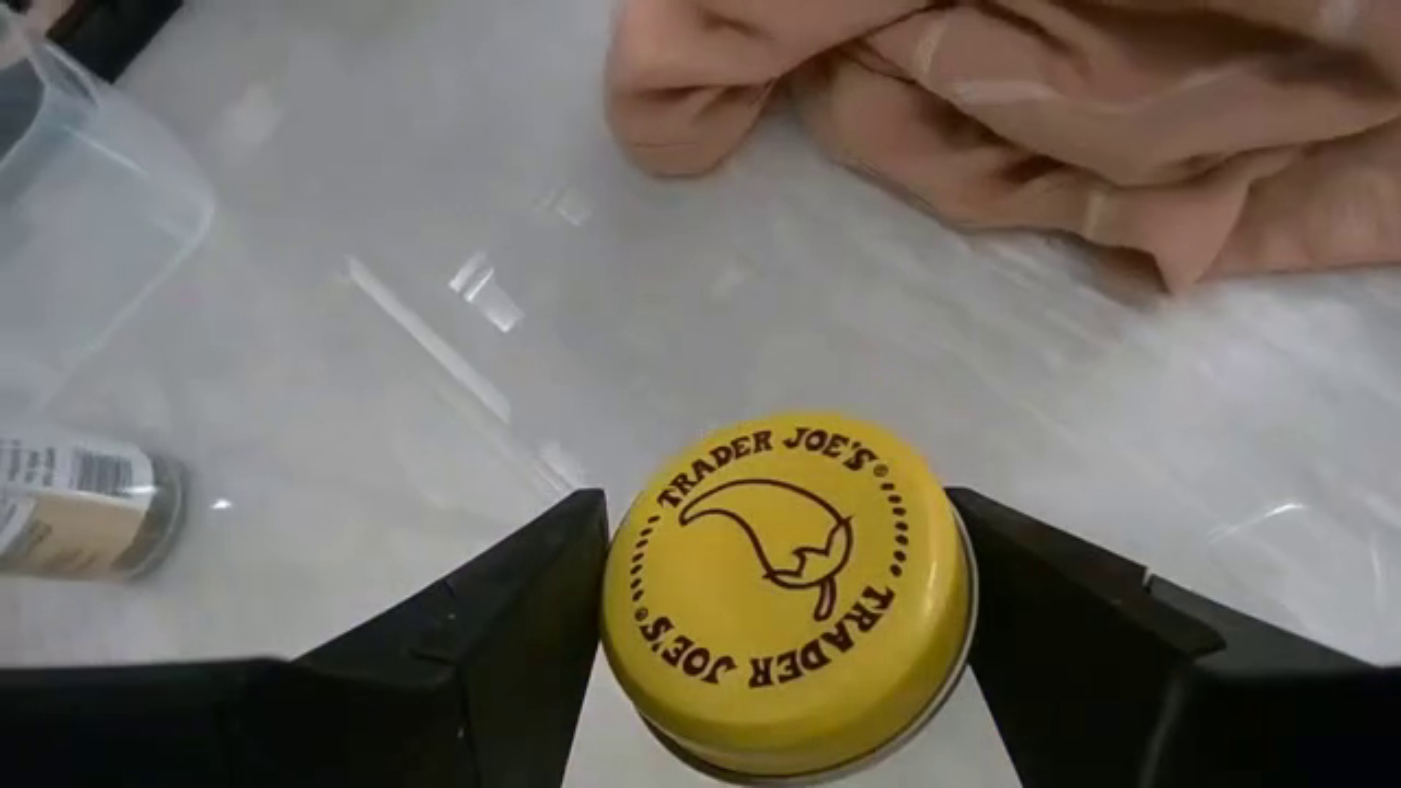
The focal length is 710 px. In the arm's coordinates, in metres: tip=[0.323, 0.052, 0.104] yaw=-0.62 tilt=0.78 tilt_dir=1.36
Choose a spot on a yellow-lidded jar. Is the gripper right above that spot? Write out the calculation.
Yellow-lidded jar: pixel (791, 589)
Spot straight below the gripper: (785, 516)
Error right in the picture ≈ 0.007 m
Error up in the picture ≈ -0.013 m
Picture right, in the arm's axes = (cos(yaw), sin(yaw)) = (cos(-0.62), sin(-0.62)) = (0.814, -0.581)
Picture up, in the arm's axes = (-sin(yaw), cos(yaw)) = (0.581, 0.814)
Move = error right × picture right + error up × picture up = 0.007 × (0.814, -0.581) + (-0.013) × (0.581, 0.814) = (-0.002, -0.015) m
Goal = tip + move = (0.323, 0.052) + (-0.002, -0.015) = (0.321, 0.037) m
Distance to move = √((-0.002)² + (-0.015)²) = 0.015 m
Lined up (within 0.02 m)? 0.015 < 0.02, so yes
